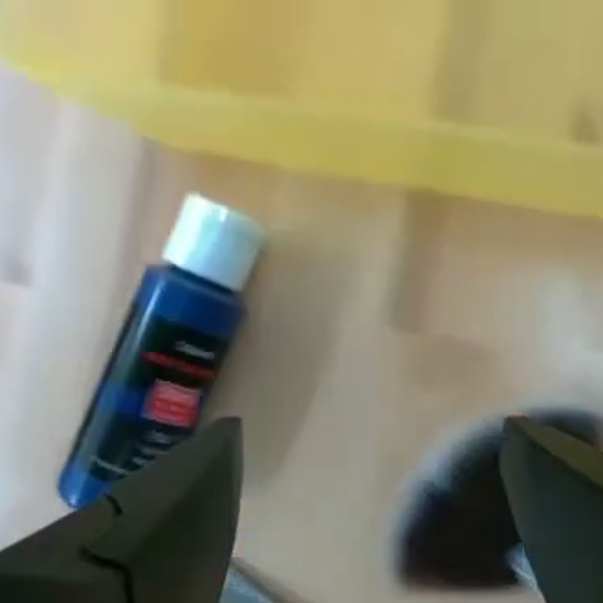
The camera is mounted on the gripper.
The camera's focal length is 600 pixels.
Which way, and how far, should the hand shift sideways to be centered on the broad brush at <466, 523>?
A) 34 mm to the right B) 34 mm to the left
A
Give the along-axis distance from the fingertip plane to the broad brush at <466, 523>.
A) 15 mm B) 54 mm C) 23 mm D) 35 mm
B
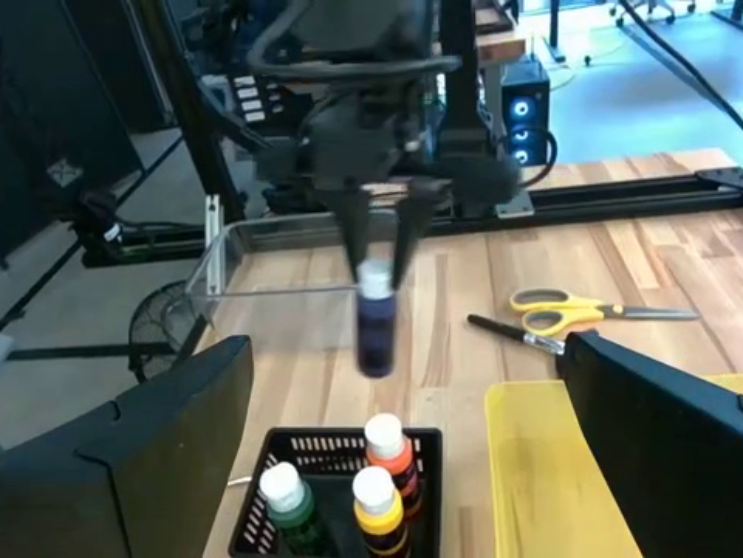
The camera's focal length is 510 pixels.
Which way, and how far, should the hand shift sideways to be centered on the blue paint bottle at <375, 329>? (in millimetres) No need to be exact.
10 mm to the left.
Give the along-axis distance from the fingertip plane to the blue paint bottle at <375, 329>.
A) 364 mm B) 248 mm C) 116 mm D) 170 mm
B
